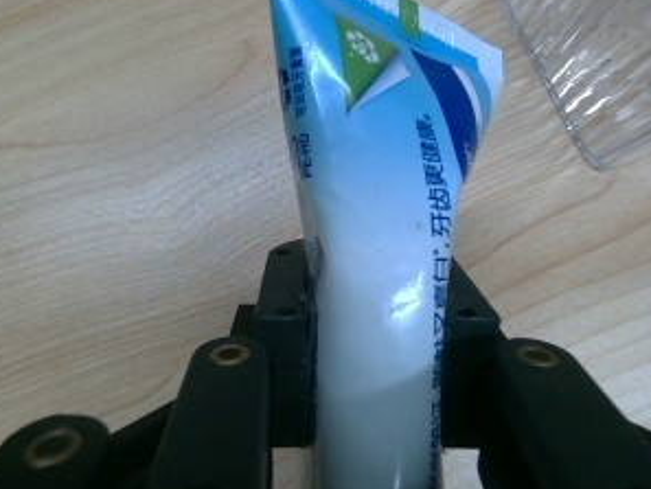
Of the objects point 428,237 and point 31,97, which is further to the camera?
point 31,97

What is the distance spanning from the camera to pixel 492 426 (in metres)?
0.071

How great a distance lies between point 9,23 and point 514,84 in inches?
7.04

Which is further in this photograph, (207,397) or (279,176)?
(279,176)

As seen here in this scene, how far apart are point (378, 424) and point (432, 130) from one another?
0.043 m

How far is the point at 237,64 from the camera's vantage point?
165 millimetres

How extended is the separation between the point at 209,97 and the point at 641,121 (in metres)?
0.132

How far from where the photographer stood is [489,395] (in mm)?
72

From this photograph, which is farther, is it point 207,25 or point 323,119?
point 207,25

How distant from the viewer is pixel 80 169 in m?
0.157

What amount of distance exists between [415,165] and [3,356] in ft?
0.477

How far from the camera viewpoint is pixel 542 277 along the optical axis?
156 mm

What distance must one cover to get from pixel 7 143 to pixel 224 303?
93 mm

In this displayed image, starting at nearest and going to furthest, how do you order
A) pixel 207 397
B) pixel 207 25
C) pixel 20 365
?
pixel 207 397 < pixel 20 365 < pixel 207 25

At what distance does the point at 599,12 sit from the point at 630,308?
90 mm

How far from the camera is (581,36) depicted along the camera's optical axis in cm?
14.3

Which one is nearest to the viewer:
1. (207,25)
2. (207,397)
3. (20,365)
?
(207,397)

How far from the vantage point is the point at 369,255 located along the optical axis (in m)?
0.067

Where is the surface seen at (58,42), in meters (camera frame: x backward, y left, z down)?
(-0.164, 0.094, -0.071)

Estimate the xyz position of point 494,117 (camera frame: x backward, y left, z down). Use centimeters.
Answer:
(-16.5, -5.8, -4.3)

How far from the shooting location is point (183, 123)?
0.528 feet

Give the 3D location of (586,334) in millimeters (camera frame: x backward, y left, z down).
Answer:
(-153, -83, 29)

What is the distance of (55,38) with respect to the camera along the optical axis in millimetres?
165
